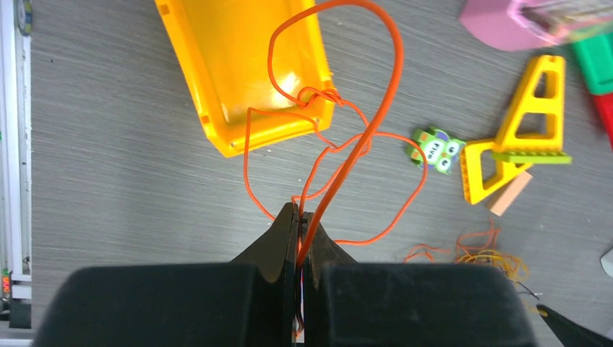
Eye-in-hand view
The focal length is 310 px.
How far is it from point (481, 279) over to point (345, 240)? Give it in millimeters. about 432 millimeters
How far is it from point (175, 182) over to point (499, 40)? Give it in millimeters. about 413 millimeters
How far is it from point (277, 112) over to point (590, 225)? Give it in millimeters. about 595 millimeters
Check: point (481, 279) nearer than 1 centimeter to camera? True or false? false
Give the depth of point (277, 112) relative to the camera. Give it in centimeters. about 35.2 centimeters
